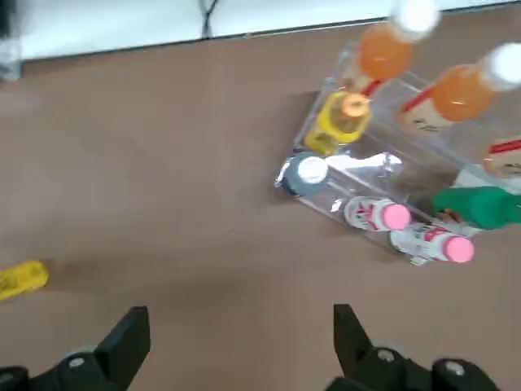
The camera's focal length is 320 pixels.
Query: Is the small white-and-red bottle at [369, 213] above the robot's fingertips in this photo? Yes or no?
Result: Yes
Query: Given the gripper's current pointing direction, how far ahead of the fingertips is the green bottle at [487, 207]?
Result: 294 millimeters
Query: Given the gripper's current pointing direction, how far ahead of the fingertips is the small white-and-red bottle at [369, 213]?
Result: 370 millimeters
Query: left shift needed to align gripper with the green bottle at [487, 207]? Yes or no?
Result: No
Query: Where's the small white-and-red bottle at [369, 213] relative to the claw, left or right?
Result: Right
